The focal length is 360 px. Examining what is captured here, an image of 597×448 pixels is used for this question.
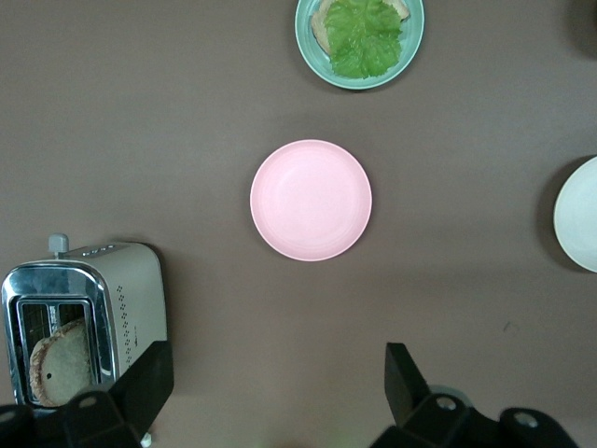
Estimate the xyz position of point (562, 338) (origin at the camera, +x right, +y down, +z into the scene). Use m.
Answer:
(0.455, 0.192, 0.625)

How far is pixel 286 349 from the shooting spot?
0.659m

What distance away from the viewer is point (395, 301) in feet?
2.084

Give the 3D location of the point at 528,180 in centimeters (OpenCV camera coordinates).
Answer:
(37.5, -7.8, 59.3)

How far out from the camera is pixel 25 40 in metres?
0.611

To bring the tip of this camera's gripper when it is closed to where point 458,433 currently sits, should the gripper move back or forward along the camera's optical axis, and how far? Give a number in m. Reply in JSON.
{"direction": "back", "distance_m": 0.071}

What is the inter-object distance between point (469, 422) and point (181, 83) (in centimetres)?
63.8

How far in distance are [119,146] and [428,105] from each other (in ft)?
1.734

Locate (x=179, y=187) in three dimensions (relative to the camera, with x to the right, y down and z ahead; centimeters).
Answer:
(-21.3, -7.1, 63.0)

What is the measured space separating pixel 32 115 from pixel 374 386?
0.778m

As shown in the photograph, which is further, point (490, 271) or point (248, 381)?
point (248, 381)

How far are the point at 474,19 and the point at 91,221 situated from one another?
729 mm

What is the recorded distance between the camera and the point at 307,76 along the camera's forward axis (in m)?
0.593

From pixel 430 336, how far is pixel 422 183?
0.888 ft

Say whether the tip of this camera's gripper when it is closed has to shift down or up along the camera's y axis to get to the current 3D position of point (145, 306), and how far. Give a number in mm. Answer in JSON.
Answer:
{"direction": "down", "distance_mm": 66}

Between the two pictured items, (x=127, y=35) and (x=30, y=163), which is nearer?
(x=127, y=35)

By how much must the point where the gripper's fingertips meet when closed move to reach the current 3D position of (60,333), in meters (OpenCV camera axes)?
(-0.309, 0.077, 0.309)

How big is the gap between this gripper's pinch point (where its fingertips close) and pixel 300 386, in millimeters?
553

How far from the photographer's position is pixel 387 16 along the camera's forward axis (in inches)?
21.22

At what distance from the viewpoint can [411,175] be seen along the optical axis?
0.605 meters

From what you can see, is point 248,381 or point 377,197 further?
point 248,381

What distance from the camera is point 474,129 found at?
588 mm

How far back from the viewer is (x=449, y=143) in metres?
0.593

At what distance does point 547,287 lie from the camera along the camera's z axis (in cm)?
61.5

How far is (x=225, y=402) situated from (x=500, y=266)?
556 mm
